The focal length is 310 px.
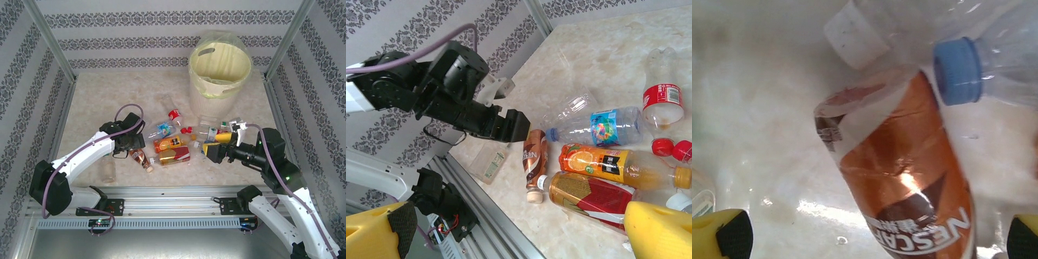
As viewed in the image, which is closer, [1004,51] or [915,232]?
[915,232]

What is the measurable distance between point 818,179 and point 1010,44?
14.1 cm

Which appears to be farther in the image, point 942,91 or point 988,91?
point 988,91

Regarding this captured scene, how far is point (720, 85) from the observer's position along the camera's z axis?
7.09 inches

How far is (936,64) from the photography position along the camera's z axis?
148mm

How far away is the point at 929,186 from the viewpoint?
129mm

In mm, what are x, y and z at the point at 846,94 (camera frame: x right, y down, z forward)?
(-9, -17, 144)

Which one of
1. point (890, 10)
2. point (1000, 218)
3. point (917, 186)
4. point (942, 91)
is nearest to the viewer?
point (917, 186)

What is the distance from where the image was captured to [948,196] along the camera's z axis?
133 millimetres

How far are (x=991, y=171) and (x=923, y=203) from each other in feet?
0.26

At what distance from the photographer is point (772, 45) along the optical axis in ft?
0.58

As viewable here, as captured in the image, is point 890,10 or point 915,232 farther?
point 890,10

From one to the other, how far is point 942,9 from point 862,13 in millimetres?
58

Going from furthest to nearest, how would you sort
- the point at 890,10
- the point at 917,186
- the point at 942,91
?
the point at 890,10 → the point at 942,91 → the point at 917,186

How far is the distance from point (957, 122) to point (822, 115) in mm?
89

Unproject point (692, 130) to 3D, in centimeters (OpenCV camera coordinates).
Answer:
(-10.2, 0.1, 18.5)

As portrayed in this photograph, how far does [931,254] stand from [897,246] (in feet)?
0.05

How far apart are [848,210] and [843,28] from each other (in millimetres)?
110

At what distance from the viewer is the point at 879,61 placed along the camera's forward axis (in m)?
0.18

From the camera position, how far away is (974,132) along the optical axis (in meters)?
0.18

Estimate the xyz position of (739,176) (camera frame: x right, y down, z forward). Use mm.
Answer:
(-76, 28, 190)

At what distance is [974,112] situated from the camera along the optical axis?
182 mm

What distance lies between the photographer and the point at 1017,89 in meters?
0.18
